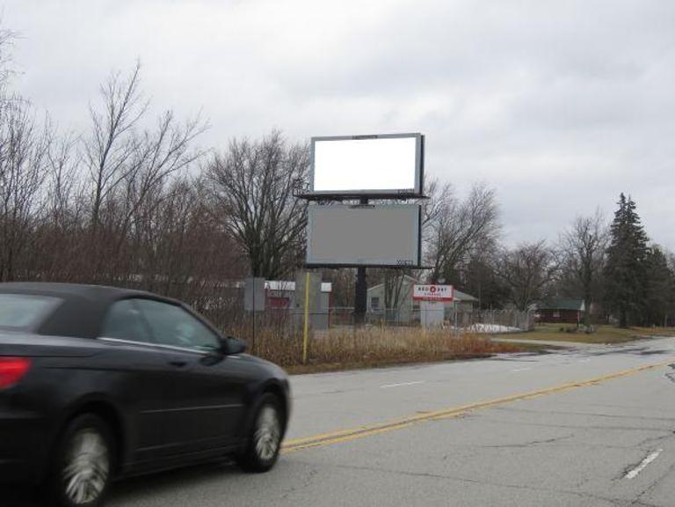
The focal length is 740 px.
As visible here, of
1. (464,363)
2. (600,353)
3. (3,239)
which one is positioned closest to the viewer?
(3,239)

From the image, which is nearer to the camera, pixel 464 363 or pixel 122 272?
pixel 122 272

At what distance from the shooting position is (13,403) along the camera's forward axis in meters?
4.63

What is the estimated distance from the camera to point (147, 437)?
566 centimetres

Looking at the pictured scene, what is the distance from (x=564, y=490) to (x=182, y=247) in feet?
50.7

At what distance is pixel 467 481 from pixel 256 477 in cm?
203

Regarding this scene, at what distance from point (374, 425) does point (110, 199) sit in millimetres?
12396

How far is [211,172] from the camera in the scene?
6225cm

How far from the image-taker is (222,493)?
6.29 metres

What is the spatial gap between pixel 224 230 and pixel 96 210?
19.4ft

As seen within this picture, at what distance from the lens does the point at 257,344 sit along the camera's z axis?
21.8 metres

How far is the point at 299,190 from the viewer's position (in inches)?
2395

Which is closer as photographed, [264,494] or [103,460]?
[103,460]

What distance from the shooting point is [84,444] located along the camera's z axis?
5117 millimetres

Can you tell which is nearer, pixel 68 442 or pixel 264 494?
pixel 68 442

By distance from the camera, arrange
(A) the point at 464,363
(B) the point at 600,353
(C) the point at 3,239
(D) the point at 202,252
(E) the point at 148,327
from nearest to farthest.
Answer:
(E) the point at 148,327
(C) the point at 3,239
(D) the point at 202,252
(A) the point at 464,363
(B) the point at 600,353

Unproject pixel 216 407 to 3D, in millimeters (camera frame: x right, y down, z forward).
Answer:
(-1054, 1338, 6434)

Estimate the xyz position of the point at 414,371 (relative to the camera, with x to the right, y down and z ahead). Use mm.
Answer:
(2328, 3579, 22328)

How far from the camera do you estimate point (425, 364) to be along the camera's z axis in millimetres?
26016

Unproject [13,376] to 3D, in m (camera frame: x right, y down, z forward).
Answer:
(-2.05, 0.78, 4.68)

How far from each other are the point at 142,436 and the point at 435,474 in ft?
10.3

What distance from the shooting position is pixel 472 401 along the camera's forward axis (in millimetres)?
14047

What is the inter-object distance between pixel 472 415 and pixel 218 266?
11.4 m
